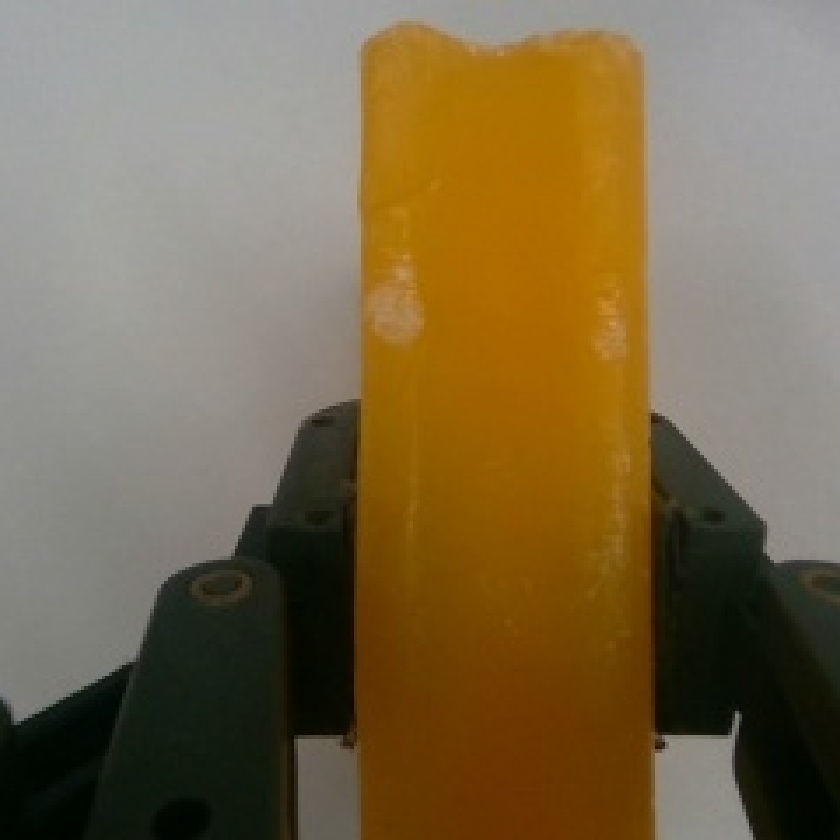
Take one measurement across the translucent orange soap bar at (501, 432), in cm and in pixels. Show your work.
Real size ≈ 2.9 cm
Edge pixels: (362, 432), (645, 432)
Size in the image = 645 − 362 = 283 px
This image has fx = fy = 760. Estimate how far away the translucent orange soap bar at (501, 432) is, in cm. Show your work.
Depth = focal length × real size ÷ size in the image = 760 × 2.9 ÷ 283 = 7.8 cm
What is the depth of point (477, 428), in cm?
7.6
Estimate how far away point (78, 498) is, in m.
0.155
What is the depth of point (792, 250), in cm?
16.3
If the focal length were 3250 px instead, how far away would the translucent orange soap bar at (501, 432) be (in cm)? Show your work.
Depth = focal length × real size ÷ size in the image = 3250 × 2.9 ÷ 283 = 33.3 cm
